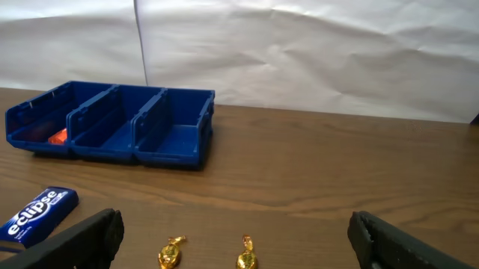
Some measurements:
end effector to the blue tray near (170,127) axial: 0.36 meters
the blue tray near (170,127) left/right from fingers: 0.14 meters left
